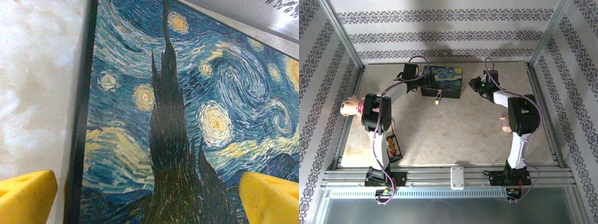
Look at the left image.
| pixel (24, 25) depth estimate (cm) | 16.0 |
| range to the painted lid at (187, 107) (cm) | 11.2 |
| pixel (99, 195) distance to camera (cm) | 7.9 |
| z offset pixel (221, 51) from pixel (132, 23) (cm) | 3.4 |
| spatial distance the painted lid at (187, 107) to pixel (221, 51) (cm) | 6.2 |
